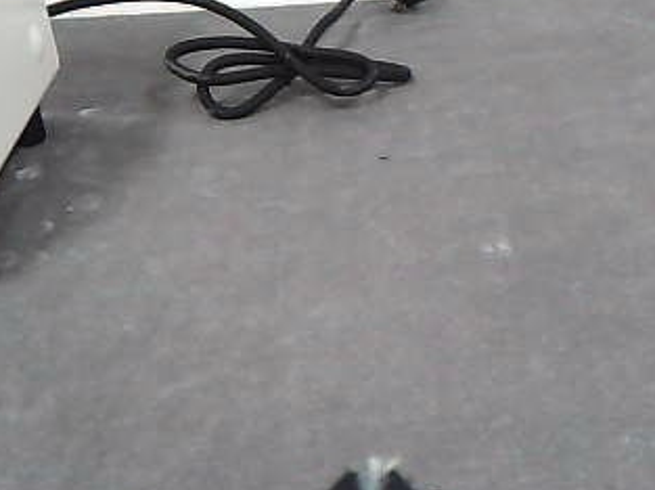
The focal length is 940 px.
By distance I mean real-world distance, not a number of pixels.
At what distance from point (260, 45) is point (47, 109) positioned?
135 millimetres

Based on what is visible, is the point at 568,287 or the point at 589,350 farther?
the point at 568,287

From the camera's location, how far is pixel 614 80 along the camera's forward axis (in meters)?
0.58

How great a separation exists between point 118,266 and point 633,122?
0.29m

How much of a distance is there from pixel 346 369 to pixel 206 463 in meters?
0.07

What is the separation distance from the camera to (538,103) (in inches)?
21.97

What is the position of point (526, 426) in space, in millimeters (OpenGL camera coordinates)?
(68, -62, -314)

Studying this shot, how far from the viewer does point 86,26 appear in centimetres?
72.7

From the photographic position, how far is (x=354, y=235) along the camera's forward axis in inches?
17.13

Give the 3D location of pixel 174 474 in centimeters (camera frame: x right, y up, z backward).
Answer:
(-5.0, -7.5, -30.5)

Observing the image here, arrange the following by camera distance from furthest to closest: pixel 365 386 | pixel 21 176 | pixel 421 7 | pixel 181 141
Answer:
pixel 421 7, pixel 181 141, pixel 21 176, pixel 365 386

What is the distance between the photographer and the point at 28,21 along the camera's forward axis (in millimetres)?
503

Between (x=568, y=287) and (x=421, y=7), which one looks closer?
(x=568, y=287)

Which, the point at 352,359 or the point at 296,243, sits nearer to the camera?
the point at 352,359

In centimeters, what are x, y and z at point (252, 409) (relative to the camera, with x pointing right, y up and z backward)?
(-2.7, -5.8, -33.1)

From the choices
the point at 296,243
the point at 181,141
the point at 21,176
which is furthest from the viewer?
the point at 181,141

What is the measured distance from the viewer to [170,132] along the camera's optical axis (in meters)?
0.55

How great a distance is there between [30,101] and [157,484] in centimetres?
26.1

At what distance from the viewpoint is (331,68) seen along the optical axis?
583mm

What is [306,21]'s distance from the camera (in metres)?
0.71

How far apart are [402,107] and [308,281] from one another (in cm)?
19.5

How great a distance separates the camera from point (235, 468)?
1.003 feet

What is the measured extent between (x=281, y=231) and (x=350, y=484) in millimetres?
326
